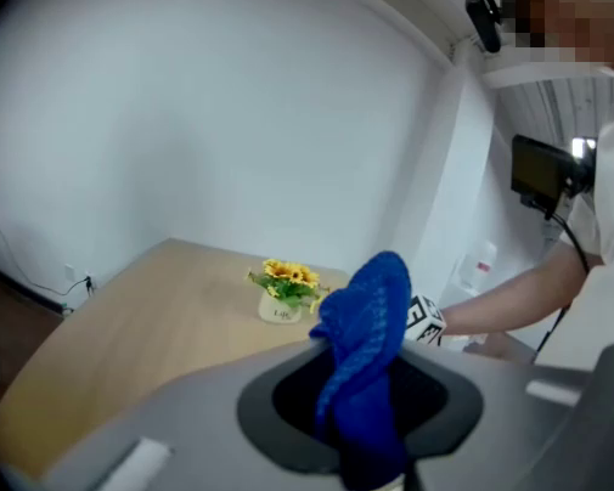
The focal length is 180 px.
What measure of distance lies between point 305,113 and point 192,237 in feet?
2.756

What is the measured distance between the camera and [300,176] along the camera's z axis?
36.53 inches

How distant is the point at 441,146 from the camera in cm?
87.9

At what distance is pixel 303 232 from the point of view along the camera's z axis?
1.014m

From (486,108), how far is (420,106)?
0.617 meters

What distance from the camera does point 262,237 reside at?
0.966 meters

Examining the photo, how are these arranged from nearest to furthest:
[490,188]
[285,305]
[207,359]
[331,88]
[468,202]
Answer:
[207,359]
[285,305]
[331,88]
[468,202]
[490,188]

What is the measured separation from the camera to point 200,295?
523 millimetres

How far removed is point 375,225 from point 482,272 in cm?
105.8

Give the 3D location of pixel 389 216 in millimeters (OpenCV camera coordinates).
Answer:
(536, -191, 1106)

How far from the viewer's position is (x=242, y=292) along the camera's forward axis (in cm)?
61.9

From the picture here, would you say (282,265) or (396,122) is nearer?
(282,265)

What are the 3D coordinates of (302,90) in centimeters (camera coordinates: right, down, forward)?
(-5.8, -80.0, 79.3)

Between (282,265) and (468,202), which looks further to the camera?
(468,202)

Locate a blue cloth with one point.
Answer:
(365,338)

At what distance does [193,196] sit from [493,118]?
2147 mm

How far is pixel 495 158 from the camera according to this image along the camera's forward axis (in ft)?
4.050

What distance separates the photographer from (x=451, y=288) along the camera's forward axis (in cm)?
122.7
